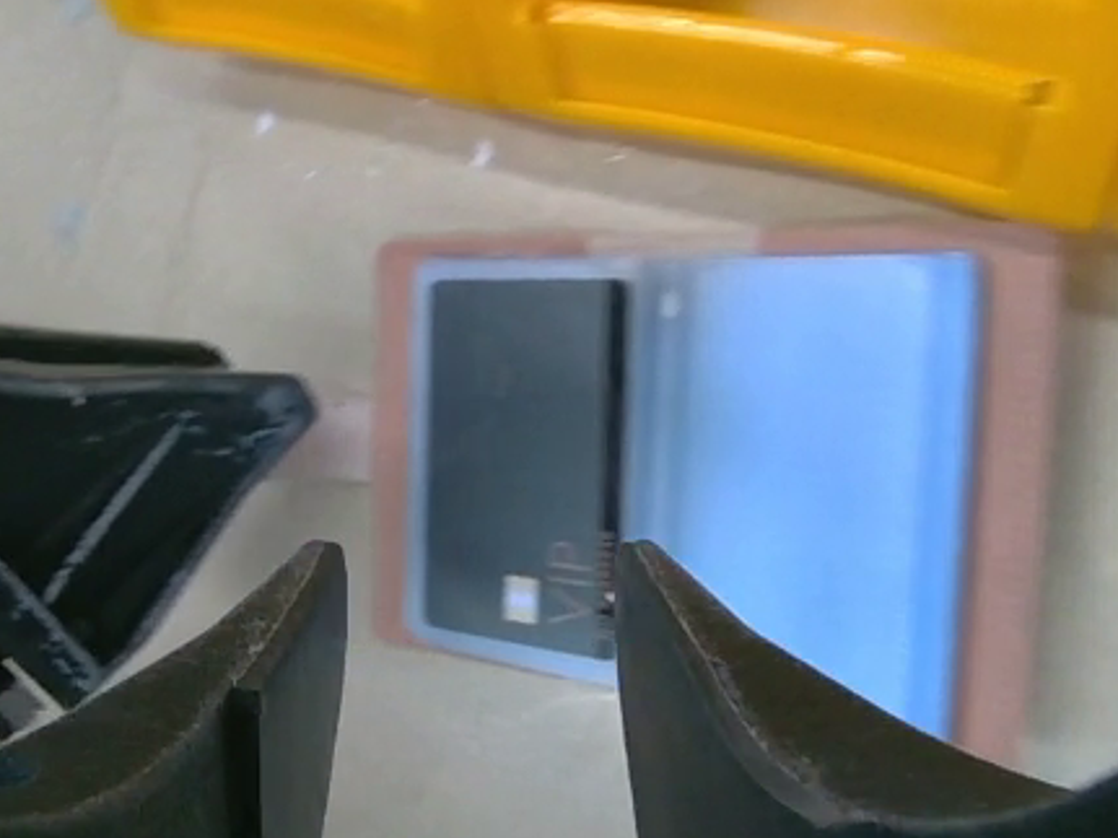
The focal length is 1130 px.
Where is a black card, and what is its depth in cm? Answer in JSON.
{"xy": [525, 457], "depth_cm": 26.5}
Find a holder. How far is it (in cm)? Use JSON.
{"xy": [823, 457], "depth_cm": 23.0}
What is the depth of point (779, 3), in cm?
23.6
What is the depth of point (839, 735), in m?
0.083
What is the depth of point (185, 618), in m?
0.336
